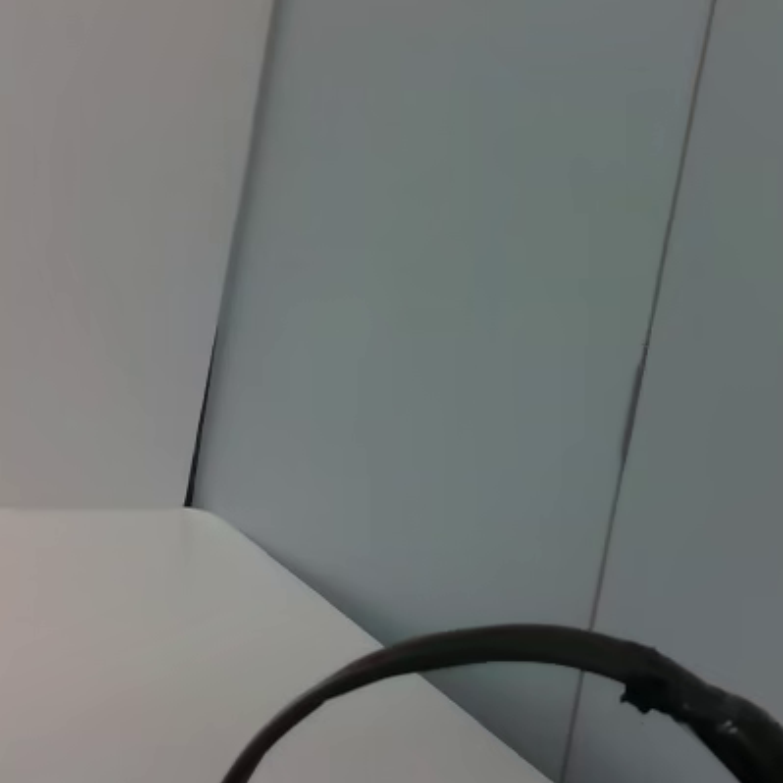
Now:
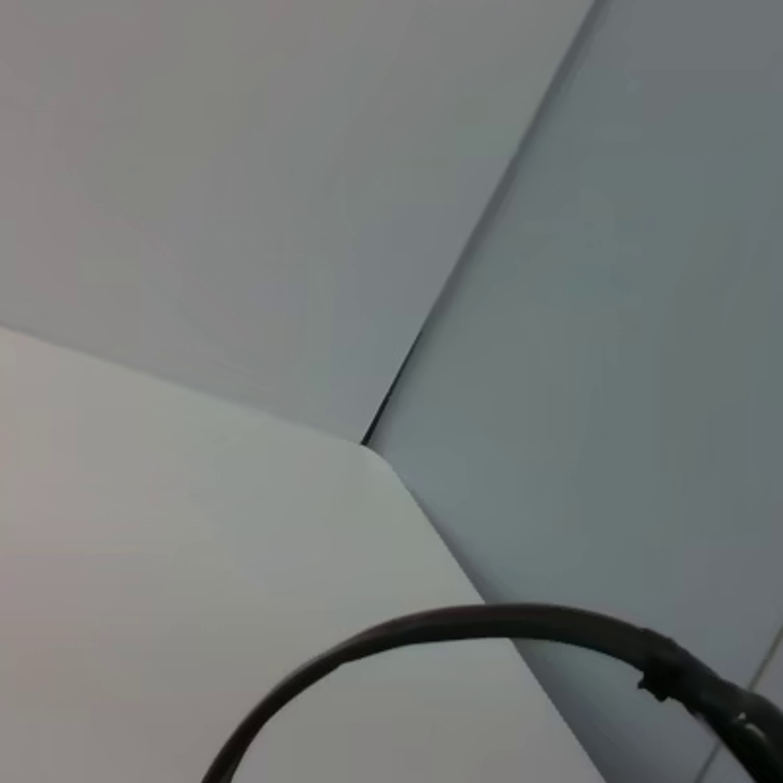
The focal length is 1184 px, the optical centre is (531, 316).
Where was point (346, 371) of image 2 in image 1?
[148, 444]
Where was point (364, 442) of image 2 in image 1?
[186, 503]
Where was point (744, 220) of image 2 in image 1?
[469, 182]
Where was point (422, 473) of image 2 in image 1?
[255, 515]
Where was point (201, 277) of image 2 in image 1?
out of view
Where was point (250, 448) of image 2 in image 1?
[70, 549]
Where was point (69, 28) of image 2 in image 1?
out of view
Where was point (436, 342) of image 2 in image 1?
[229, 386]
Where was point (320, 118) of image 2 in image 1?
[35, 207]
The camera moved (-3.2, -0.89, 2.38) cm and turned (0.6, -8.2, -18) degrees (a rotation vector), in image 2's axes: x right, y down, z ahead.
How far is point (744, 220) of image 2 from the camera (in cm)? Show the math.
Same point in image 1: (469, 182)
Lens distortion: small
Without the rotation = (469, 182) rotated by (-0.6, 8.2, 18) degrees = (679, 208)
Parallax in x = 679 - 744 = -65 px
Pixels from centre = 679 - 531 = 148 px
Depth = (focal length * move right - pixels from centre * move ahead) / parallax = (1184 * (-3.2) - 148 * 2.38) / (-65) = (-3788.8 - 352.24) / (-65) = -4141.04 / (-65) = 63.7 cm
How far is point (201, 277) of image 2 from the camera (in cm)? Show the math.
Same point in image 1: out of view, so can't triangulate
Depth: about 77.4 cm
